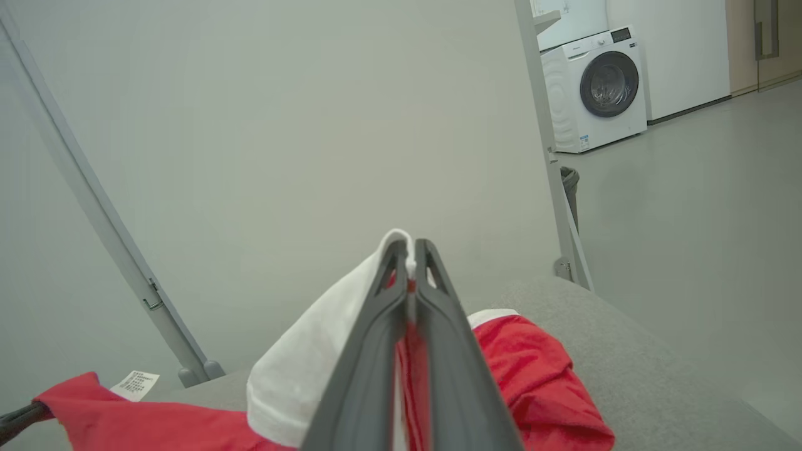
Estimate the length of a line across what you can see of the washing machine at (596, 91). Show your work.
Real size ≈ 77.7 cm
Endpoints: (588, 37), (605, 144)
Size in the image = √((605 - 588)² + (144 - 37)²) = 108 px
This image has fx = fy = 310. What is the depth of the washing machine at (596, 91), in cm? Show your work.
Depth = focal length · real size / size in the image = 310 · 77.7 / 108 = 223.0 cm
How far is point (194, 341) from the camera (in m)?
0.754
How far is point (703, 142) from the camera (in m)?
1.865
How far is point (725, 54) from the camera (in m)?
2.141
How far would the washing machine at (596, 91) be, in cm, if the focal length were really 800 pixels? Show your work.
Depth = focal length · real size / size in the image = 800 · 77.7 / 108 = 575.6 cm
